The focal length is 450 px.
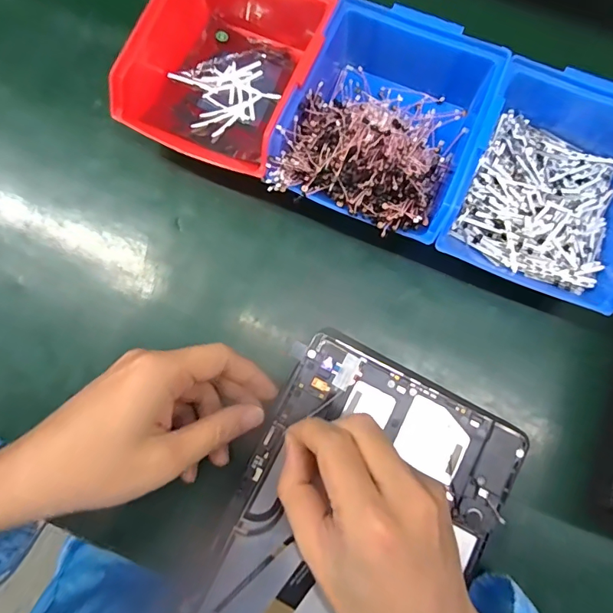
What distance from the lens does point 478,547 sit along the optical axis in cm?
27.9

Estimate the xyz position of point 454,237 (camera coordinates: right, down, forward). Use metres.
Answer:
(0.106, -0.050, 0.318)

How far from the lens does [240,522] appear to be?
0.939 ft

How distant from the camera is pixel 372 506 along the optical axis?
0.21m

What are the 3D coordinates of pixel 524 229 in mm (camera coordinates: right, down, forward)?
(152, -54, 307)

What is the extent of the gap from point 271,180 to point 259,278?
0.08 meters

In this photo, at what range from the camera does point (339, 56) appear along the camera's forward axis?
1.128 ft

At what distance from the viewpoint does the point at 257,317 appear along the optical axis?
0.33 meters

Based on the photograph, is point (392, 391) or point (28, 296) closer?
point (392, 391)

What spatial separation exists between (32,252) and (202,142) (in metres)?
0.15

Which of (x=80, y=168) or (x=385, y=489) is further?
(x=80, y=168)

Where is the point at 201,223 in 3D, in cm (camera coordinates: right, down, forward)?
(-8.0, -6.4, 34.2)

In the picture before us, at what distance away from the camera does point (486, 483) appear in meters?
0.28

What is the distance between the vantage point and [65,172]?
0.34 m

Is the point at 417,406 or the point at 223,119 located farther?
the point at 223,119

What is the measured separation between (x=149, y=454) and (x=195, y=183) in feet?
0.65

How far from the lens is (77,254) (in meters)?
0.34

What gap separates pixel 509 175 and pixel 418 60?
0.354 feet

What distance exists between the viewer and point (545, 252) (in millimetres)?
303

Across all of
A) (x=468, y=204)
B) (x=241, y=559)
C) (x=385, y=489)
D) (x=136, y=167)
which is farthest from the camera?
(x=136, y=167)

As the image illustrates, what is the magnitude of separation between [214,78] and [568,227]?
0.937 ft

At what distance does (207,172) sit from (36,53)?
0.18 metres

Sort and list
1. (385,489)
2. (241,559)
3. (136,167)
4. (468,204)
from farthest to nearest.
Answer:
(136,167), (468,204), (241,559), (385,489)
